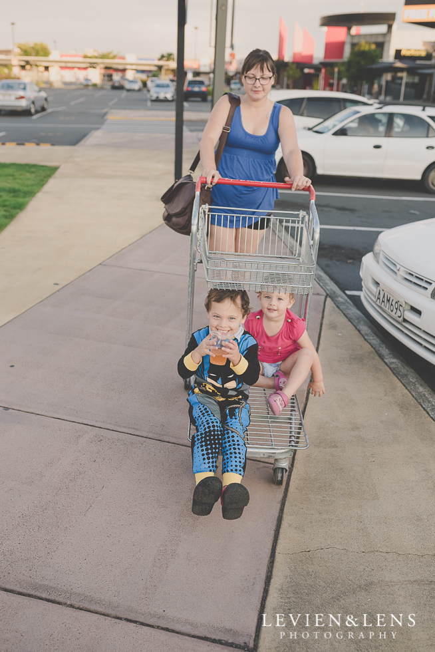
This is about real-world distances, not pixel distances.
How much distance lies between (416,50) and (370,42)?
732cm

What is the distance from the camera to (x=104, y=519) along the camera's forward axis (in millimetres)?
2680

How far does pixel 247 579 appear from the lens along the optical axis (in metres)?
2.41

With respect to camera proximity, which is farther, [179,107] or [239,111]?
[179,107]

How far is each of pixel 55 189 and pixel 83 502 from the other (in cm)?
824

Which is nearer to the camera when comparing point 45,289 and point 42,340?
point 42,340

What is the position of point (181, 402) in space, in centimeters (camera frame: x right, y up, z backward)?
(-24, -51, -370)

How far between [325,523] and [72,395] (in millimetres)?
1837

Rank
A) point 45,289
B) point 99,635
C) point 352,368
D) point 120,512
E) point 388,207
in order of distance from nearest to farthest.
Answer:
point 99,635 < point 120,512 < point 352,368 < point 45,289 < point 388,207

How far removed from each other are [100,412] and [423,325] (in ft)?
7.79

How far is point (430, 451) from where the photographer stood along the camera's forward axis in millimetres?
3381

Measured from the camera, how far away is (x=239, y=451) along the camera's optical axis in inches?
109

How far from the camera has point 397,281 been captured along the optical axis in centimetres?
448

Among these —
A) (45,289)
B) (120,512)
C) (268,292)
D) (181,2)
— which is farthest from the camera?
(181,2)

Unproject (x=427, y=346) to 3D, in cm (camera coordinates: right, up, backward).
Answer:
(154, -15, -409)

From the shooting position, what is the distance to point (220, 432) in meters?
2.88

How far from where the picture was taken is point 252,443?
2996 millimetres

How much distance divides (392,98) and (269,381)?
174 ft

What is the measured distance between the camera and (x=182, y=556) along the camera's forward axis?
8.21 ft

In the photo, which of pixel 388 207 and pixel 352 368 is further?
pixel 388 207

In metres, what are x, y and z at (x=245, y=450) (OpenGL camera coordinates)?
(0.14, -0.63, -2.81)

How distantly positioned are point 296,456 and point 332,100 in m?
13.1

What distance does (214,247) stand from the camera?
354 centimetres
